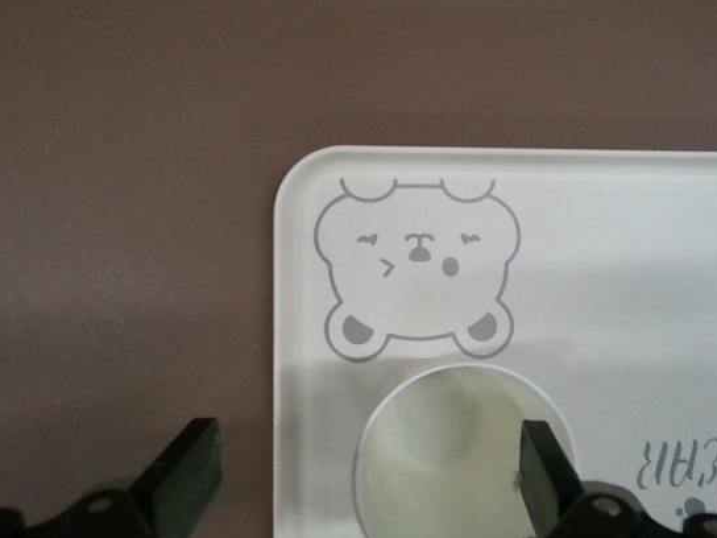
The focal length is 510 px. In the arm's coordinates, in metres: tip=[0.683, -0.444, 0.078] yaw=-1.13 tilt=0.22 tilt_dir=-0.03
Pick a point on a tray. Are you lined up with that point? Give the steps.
Tray: at (639, 288)
Going straight down, the gripper lands at: (364, 401)
Gap right in the picture ≈ 0.145 m
Gap up in the picture ≈ 0.052 m
Picture right, in the arm's axes = (cos(yaw), sin(yaw)) = (cos(-1.13), sin(-1.13)) = (0.427, -0.904)
Picture up, in the arm's axes = (-sin(yaw), cos(yaw)) = (0.904, 0.427)
Move = gap right × picture right + gap up × picture up = 0.145 × (0.427, -0.904) + 0.052 × (0.904, 0.427) = (0.109, -0.109) m
New position = tip + move = (0.683, -0.444) + (0.109, -0.109) = (0.792, -0.553) m
Length of the move = √(0.109² + (-0.109)²) = 0.154 m
Lined up (within 0.02 m)? 0.154 ≥ 0.02, so no
